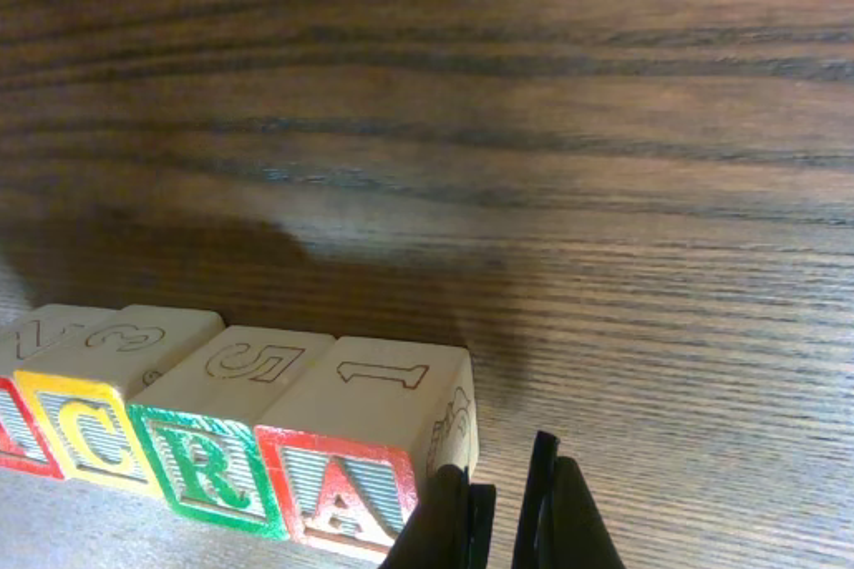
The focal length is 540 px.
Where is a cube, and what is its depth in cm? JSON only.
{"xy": [196, 413], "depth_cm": 9.7}
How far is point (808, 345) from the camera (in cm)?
8.8
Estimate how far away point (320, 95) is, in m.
0.10
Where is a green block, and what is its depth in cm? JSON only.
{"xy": [203, 455], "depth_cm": 10.2}
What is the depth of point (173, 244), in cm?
12.1
